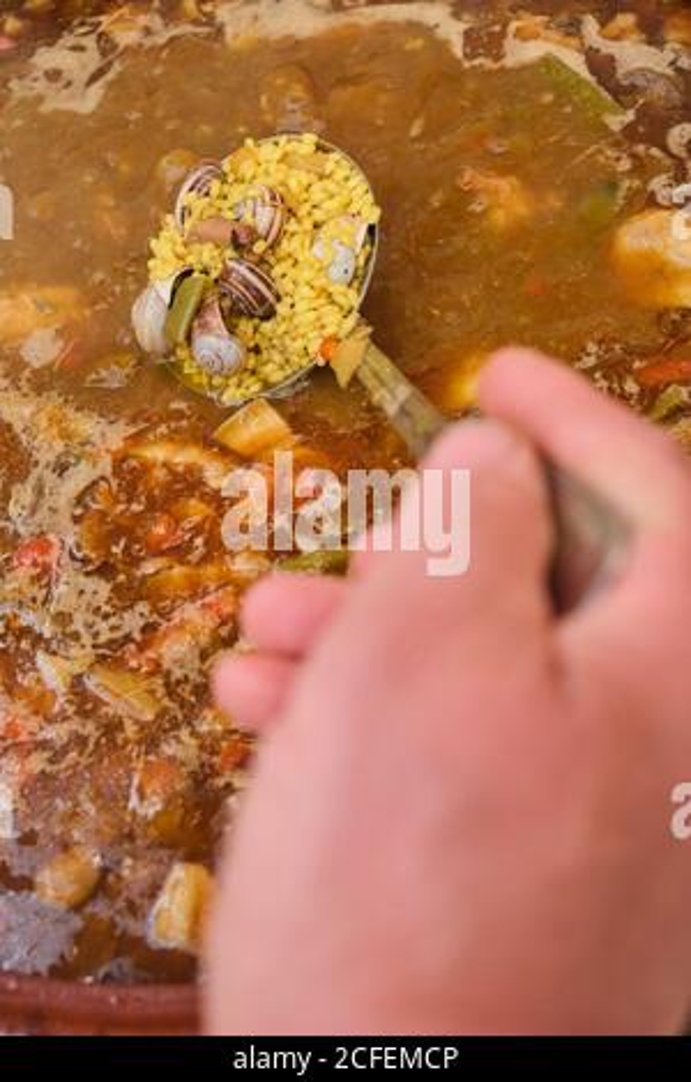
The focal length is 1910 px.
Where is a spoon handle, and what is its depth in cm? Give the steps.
Position in the image: (570, 496)
Opposite edges: (360, 364), (616, 569)
Apparent span = sqrt((616 - 360)**2 + (569 - 364)**2) = 328 px
Actual span ~ 8.3 cm
Depth = focal length * actual span / apparent span = 1910 * 8.3 / 328 = 48.3 cm
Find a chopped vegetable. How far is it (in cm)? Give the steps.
Position in the image: (180, 908)
Opposite edges: (171, 949), (194, 864)
Apparent span = sqrt((194 - 171)**2 + (949 - 864)**2) = 88 px
Actual span ~ 2.9 cm
Depth = focal length * actual span / apparent span = 1910 * 2.9 / 88 = 62.9 cm
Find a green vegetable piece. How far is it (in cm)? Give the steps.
Position in the image: (576, 88)
Opposite edges: (540, 61), (620, 113)
Apparent span = sqrt((620 - 540)**2 + (113 - 61)**2) = 95 px
Actual span ~ 3.8 cm
Depth = focal length * actual span / apparent span = 1910 * 3.8 / 95 = 76.4 cm
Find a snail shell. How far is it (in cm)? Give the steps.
Position in the image: (155, 314)
Opposite edges: (146, 351), (171, 275)
Apparent span = sqrt((171 - 146)**2 + (351 - 275)**2) = 80 px
Actual span ~ 2.9 cm
Depth = focal length * actual span / apparent span = 1910 * 2.9 / 80 = 69.2 cm
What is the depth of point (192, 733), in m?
0.651
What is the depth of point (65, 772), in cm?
65.3
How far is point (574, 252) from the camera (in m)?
0.722
